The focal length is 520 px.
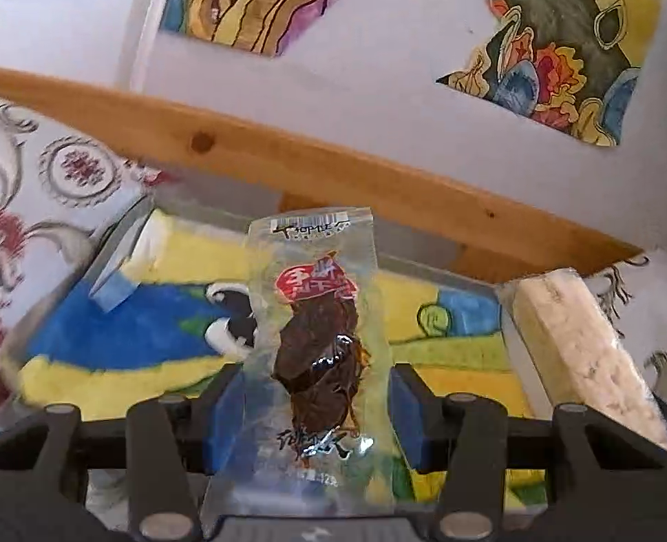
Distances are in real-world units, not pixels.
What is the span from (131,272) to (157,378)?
0.103m

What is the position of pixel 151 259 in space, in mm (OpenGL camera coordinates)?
(-148, 8, -398)

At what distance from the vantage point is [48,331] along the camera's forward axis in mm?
265

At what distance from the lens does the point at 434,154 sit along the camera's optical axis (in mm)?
532

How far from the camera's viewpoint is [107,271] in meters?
0.349

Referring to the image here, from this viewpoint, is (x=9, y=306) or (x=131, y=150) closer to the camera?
(x=9, y=306)

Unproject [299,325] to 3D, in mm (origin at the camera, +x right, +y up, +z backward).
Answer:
(-11, -17, -156)

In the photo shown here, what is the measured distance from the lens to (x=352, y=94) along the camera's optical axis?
504 millimetres

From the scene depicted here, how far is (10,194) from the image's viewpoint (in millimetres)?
301

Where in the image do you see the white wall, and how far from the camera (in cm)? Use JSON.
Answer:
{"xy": [403, 3], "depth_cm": 46.8}

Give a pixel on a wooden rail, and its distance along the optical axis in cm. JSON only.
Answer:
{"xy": [286, 162], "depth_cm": 45.8}

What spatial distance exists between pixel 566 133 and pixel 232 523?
0.579 m

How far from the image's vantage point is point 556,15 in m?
0.474

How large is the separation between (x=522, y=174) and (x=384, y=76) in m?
0.192

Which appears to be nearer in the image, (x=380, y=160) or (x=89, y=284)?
(x=89, y=284)

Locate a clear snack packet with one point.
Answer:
[313,355]

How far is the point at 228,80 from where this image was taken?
0.487 meters

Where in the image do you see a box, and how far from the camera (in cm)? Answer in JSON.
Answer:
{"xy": [148, 327], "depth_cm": 34.3}

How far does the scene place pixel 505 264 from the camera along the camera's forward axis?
508 mm

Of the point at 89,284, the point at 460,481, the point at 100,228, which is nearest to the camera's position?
the point at 460,481

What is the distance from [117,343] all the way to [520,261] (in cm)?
39.3
